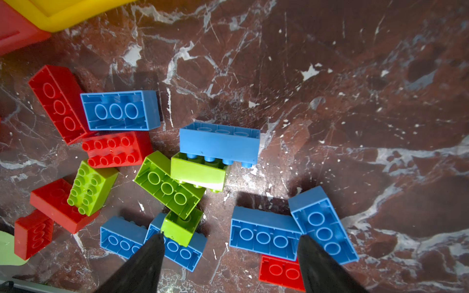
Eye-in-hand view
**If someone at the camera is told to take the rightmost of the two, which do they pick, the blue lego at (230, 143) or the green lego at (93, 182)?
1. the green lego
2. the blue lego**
2. the blue lego

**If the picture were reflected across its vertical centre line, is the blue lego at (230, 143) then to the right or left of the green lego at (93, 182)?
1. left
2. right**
1. left

